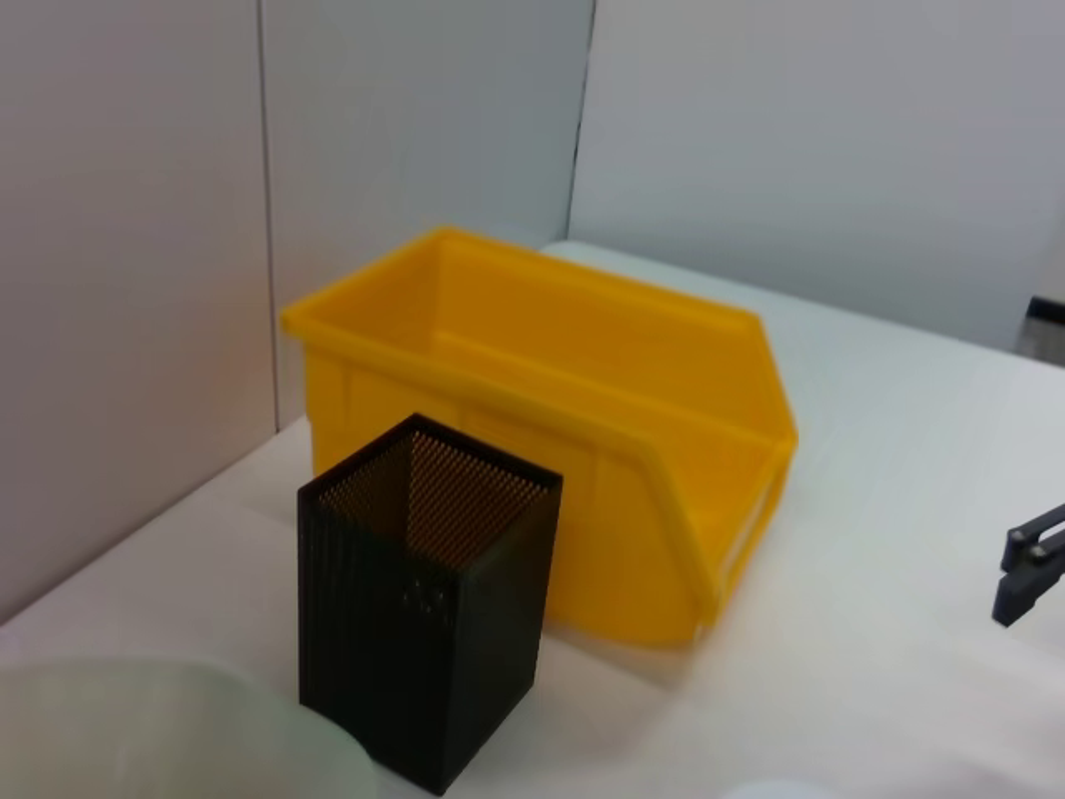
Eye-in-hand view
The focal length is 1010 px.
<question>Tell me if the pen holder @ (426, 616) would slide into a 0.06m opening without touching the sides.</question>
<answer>Nope</answer>
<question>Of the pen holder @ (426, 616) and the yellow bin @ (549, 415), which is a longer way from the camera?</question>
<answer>Probably the yellow bin.</answer>
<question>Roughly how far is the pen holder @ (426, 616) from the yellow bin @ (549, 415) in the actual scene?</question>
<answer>It's about 3.9in.</answer>
